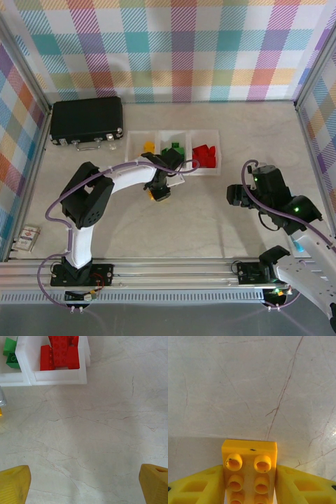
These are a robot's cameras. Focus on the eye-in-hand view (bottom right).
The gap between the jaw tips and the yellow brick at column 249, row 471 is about 1.4 cm.
